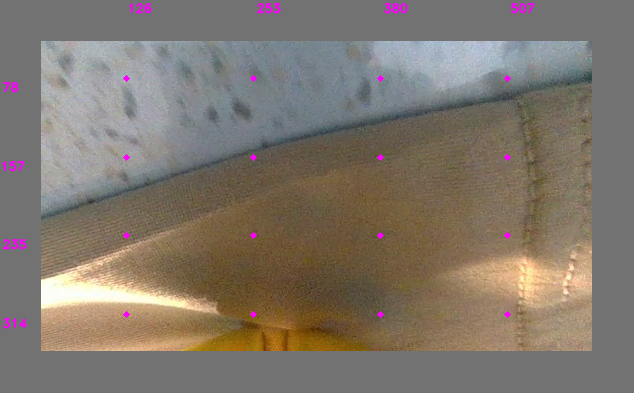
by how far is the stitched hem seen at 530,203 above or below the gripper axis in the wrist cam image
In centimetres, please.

Estimate: 4.1 centimetres up.

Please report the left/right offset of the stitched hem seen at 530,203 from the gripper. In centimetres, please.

From here, 4.3 centimetres to the right.

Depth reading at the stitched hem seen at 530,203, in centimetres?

Roughly 6.7 centimetres.

